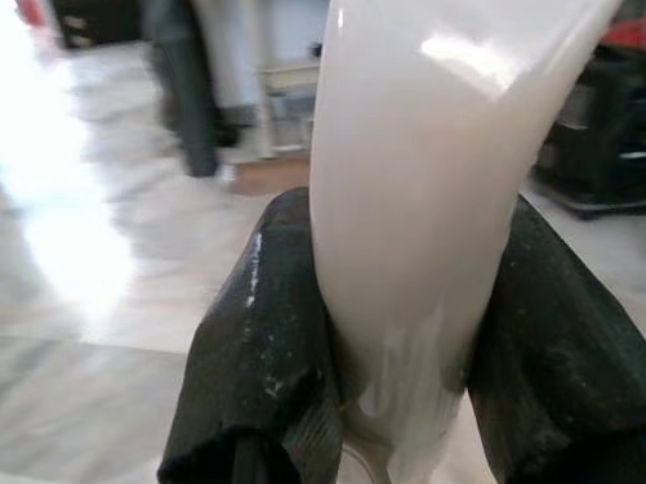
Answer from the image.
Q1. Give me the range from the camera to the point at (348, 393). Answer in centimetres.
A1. About 6.9 centimetres

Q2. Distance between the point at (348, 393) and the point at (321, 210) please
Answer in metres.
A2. About 0.026 metres

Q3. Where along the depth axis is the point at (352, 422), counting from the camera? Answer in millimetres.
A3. About 73 millimetres

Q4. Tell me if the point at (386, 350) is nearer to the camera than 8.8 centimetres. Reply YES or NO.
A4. YES

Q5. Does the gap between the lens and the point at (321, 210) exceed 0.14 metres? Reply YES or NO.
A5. NO

